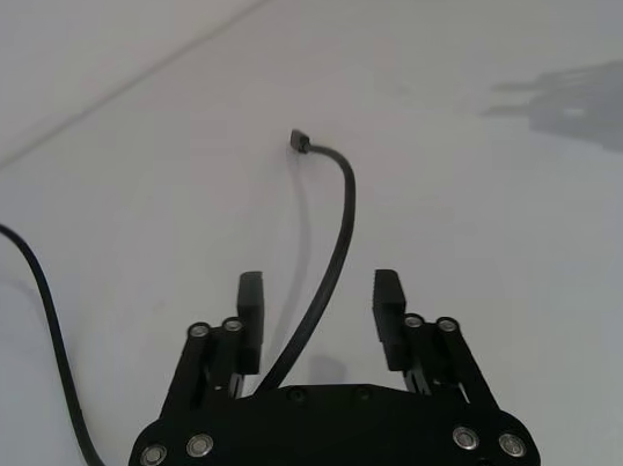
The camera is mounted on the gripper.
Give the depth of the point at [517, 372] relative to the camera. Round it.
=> 0.20 metres
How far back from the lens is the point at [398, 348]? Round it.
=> 0.15 metres
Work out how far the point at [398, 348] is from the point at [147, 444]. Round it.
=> 0.08 metres
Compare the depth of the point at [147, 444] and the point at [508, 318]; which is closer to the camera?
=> The point at [147, 444]
